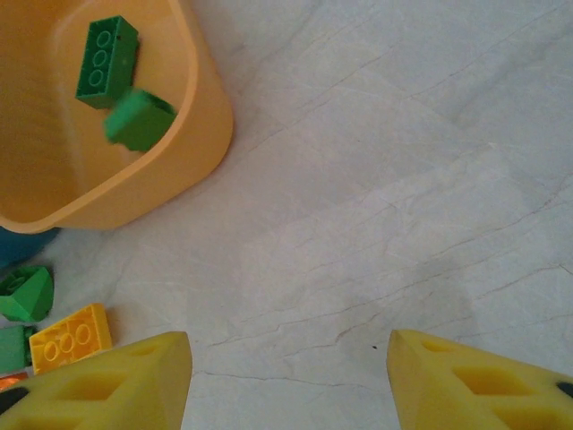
To tow the green brick at (106, 73) toward the nearer side edge of the picture, do you pull it left?
Yes
Is the green brick at (106, 73) closer to the right or left edge of the photo?
Left
